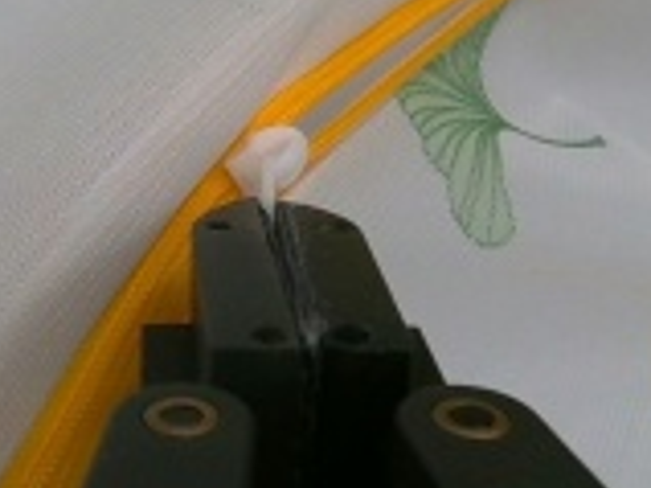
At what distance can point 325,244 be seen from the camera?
102 millimetres

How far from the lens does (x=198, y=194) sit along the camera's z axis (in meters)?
0.130

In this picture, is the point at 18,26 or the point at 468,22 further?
the point at 468,22

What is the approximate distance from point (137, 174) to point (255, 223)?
0.020 metres

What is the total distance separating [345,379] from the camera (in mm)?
83

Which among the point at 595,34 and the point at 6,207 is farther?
the point at 595,34

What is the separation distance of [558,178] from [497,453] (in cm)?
13.5

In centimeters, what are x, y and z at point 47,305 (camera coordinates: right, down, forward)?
(-3.5, 0.8, 10.7)

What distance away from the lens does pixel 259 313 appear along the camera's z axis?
8.8cm

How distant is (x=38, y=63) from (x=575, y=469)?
88 mm

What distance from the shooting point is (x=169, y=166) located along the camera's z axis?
0.409ft

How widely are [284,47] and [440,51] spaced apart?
4.9cm

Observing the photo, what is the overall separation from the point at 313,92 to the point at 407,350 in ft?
0.257

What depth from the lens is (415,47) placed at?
18.0cm

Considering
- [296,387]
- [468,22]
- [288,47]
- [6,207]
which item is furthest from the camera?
[468,22]

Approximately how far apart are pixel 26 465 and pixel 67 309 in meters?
0.020

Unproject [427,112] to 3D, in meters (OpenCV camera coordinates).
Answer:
(0.019, -0.026, 0.181)

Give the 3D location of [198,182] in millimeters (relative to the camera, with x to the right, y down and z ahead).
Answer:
(-19, -9, 131)

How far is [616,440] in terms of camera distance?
190 millimetres

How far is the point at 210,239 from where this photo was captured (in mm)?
104

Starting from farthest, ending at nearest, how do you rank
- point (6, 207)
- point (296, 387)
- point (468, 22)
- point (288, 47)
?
point (468, 22) → point (288, 47) → point (6, 207) → point (296, 387)

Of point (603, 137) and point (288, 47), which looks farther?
point (603, 137)

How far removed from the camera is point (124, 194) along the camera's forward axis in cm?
11.8
